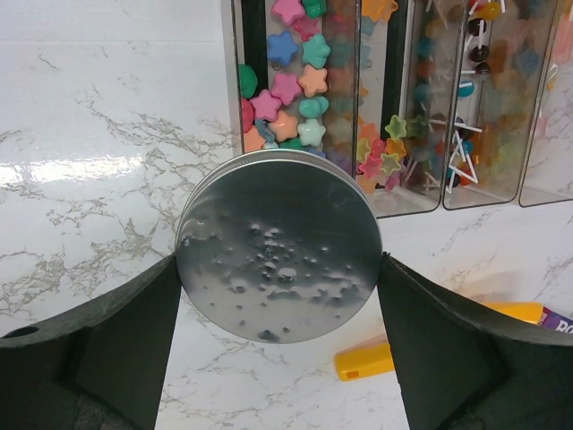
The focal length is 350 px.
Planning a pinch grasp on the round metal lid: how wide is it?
3in
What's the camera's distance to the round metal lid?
5in
